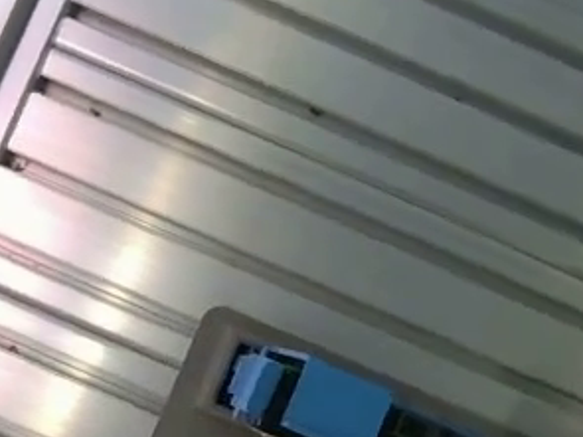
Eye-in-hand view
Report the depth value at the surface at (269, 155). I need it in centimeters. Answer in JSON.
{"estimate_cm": 39.1}
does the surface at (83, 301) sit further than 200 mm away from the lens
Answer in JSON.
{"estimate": true}
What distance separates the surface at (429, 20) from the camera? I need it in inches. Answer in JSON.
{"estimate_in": 16.2}
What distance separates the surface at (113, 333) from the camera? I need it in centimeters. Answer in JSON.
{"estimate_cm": 36.7}
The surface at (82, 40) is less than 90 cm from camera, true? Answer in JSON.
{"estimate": true}
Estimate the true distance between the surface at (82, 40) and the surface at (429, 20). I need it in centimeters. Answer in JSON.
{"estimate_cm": 17.2}
